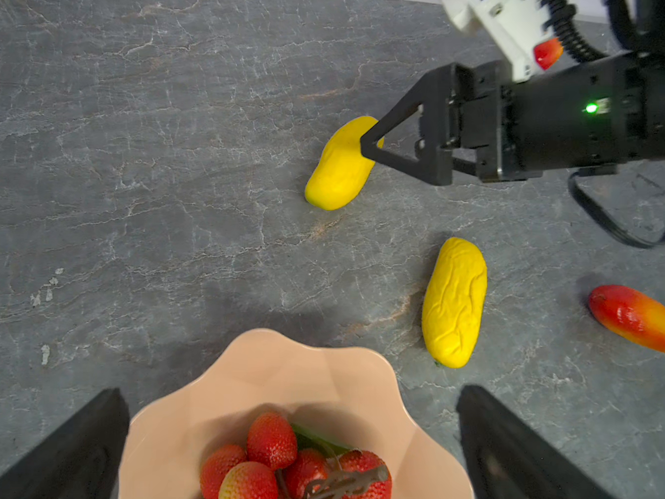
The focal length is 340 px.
Question: Horizontal direction for moving the small red-orange-yellow mango-like fruit at pixel (633,315) to the yellow fruit at pixel (455,294)? (left/right)
Answer: left

Question: Toward the peach scalloped plastic bowl at pixel (333,389): must the small red-orange-yellow mango-like fruit at pixel (633,315) shift left or right in the frame?
Answer: left

Question: To head to the peach scalloped plastic bowl at pixel (333,389), should the yellow fruit at pixel (455,294) move down or up in the image?
Answer: down

